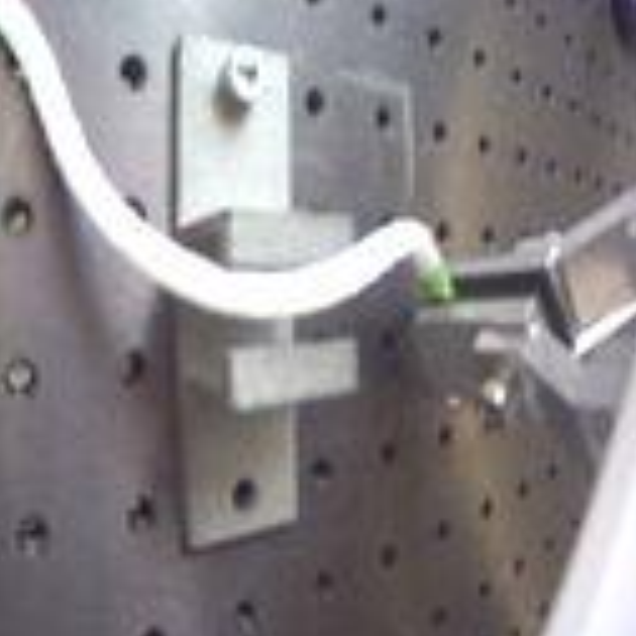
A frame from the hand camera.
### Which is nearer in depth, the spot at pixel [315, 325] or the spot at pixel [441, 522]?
the spot at pixel [315, 325]

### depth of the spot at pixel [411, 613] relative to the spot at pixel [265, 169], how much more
roughly 3.7 cm

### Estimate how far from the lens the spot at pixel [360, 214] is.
roughly 14.8 cm

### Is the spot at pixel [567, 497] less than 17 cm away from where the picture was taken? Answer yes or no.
no

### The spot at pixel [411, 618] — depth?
roughly 16.3 cm

